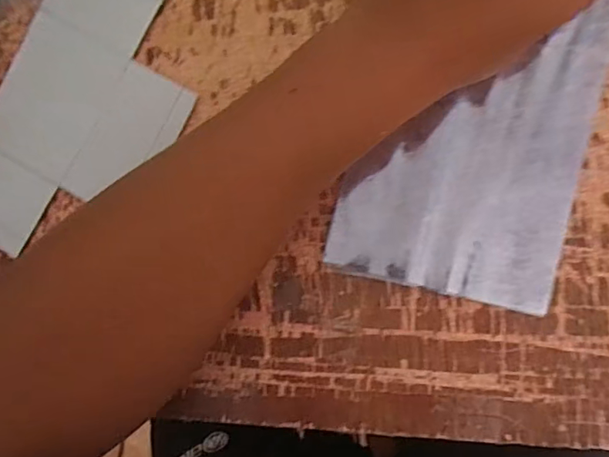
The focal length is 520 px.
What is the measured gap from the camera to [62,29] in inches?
11.19

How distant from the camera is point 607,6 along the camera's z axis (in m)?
0.242

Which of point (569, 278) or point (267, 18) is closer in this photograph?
point (569, 278)

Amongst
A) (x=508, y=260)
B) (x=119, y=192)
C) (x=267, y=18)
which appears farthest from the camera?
(x=267, y=18)

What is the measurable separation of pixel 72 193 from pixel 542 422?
0.858 feet

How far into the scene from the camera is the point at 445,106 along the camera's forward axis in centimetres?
25.4

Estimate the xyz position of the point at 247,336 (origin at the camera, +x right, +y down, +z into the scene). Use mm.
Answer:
(-29, 55, 262)

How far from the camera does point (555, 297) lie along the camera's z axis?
0.800ft

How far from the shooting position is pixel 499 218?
0.809 ft

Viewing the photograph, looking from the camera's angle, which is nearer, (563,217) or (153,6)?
(563,217)

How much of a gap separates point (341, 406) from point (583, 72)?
194mm

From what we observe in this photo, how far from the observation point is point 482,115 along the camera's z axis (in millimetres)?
251

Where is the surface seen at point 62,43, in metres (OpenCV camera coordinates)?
(-0.132, -0.100, 0.283)

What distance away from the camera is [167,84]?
27.6 centimetres

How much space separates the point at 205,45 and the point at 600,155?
205 millimetres

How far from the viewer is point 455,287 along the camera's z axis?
0.249 m

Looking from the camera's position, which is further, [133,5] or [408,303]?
[133,5]

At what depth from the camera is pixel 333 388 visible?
0.254m

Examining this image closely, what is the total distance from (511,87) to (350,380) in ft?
0.527

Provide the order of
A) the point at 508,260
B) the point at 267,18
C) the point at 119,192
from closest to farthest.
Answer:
the point at 119,192 → the point at 508,260 → the point at 267,18

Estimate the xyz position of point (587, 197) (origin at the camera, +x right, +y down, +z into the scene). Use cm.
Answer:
(13.3, -1.4, 24.7)

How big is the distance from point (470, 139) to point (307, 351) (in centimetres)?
13.0

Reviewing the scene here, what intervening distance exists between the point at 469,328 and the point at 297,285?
3.36 inches
